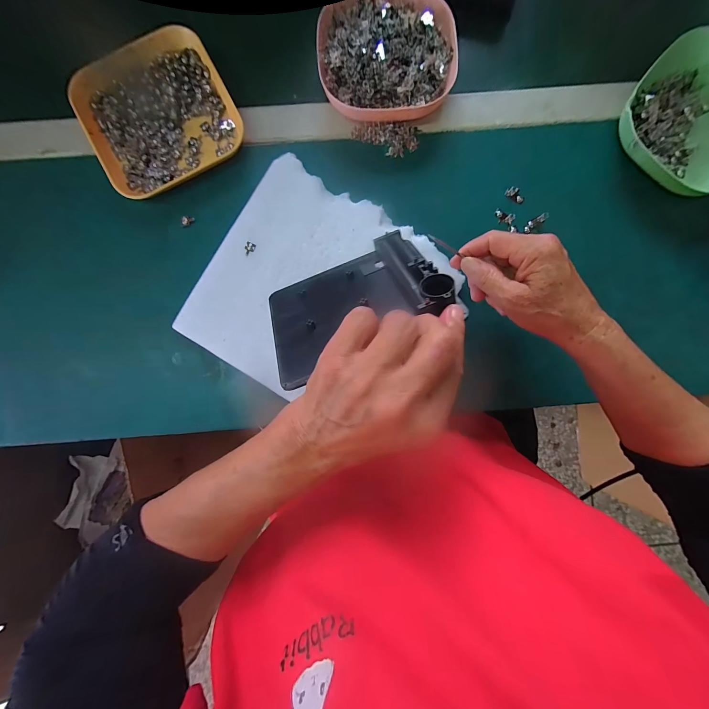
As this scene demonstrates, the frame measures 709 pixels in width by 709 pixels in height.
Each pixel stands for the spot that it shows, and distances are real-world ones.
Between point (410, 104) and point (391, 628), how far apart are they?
0.427 meters

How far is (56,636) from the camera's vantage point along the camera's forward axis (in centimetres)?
17.4

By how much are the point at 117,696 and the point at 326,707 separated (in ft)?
0.469

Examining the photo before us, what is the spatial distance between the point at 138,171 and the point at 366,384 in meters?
0.349

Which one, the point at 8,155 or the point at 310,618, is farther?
the point at 8,155

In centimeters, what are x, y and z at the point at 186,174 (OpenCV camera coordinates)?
(-17.7, -19.0, 31.4)

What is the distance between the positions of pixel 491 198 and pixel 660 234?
187 millimetres

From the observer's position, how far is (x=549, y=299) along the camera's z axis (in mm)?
220

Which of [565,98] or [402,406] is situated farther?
[565,98]

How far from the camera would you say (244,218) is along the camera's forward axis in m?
0.307

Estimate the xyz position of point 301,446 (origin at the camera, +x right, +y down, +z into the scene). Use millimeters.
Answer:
(-32, 56, 181)

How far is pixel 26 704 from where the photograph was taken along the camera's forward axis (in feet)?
0.520

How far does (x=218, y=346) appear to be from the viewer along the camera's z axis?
0.307m

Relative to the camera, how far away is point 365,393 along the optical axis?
147 mm

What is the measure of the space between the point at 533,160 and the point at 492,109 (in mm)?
68

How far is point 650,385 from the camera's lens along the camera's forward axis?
0.717 ft

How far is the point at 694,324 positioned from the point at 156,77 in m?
0.630

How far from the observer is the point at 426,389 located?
150 mm

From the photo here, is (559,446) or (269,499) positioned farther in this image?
(559,446)

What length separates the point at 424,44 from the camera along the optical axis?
11.56 inches

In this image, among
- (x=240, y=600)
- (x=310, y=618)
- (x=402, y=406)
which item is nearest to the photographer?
(x=402, y=406)

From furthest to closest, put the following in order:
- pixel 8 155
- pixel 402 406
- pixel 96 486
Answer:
pixel 96 486 > pixel 8 155 > pixel 402 406

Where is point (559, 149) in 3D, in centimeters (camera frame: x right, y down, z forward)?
(21.9, -21.9, 31.8)
